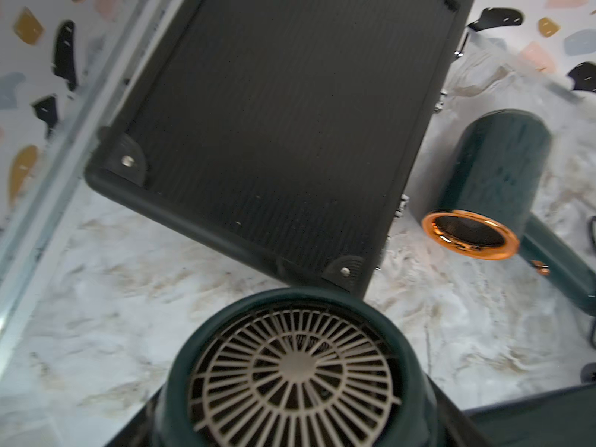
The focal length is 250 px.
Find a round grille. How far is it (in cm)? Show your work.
Position in the image: (294, 379)
Edge pixels: (191, 376), (395, 376)
Size in the image = 395 - 191 = 204 px
True size ≈ 5.6 cm
Depth = focal length * true size / size in the image = 250 * 5.6 / 204 = 6.9 cm
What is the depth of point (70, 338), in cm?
19.8
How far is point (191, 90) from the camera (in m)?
0.17
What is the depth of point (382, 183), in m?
0.19
